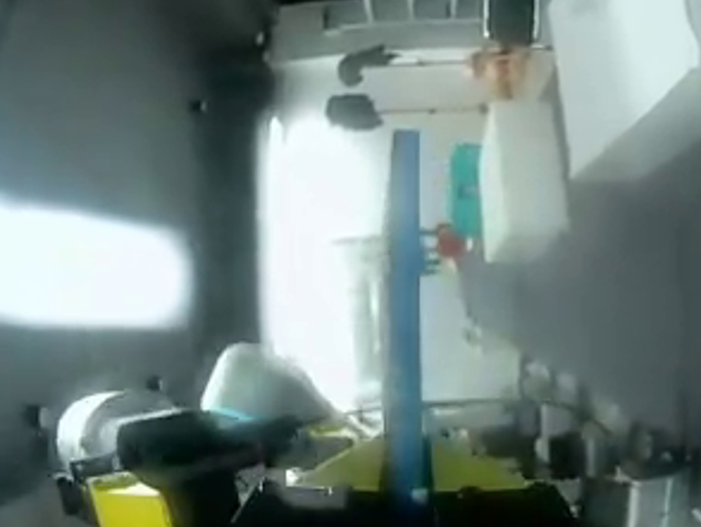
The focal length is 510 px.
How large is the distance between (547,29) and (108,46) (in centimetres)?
287.8

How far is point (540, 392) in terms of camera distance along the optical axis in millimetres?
3472

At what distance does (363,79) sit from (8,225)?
3460 millimetres

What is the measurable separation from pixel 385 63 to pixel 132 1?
243.8 centimetres

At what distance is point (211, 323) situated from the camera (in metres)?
4.643

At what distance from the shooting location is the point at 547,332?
1.223m

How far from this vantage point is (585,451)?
2096mm

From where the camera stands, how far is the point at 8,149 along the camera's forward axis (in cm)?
225.3

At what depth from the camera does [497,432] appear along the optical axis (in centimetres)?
370.9

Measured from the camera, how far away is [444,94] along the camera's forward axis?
445.6 cm

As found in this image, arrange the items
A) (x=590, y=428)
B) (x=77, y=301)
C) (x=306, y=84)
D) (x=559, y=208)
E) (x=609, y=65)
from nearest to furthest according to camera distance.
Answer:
(x=609, y=65) → (x=559, y=208) → (x=590, y=428) → (x=77, y=301) → (x=306, y=84)

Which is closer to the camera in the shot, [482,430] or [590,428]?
[590,428]

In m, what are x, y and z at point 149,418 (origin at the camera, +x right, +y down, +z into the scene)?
(-0.118, 0.088, 0.265)

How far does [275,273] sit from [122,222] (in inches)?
63.65

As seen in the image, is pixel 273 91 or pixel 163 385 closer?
pixel 163 385

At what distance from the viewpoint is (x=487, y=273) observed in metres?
2.322

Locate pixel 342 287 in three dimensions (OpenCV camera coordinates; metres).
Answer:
(-0.029, 0.082, 1.728)

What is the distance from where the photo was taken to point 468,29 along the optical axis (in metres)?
4.419

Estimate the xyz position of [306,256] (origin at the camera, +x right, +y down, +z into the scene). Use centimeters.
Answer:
(-40.2, -6.3, 456.2)

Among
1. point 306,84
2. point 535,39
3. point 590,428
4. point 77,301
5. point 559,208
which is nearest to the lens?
point 559,208

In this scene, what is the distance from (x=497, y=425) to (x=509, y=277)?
2.345 m

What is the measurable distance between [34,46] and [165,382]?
2.694 metres
